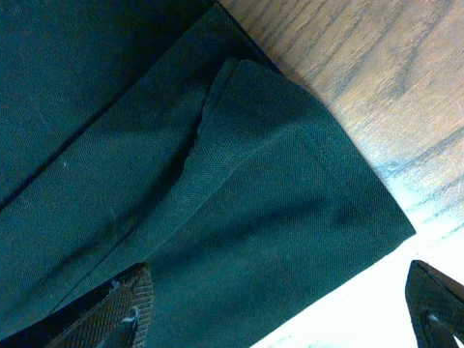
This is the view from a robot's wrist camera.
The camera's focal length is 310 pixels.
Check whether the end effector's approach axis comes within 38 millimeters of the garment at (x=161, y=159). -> No.
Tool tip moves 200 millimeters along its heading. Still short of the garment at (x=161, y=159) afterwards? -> No.
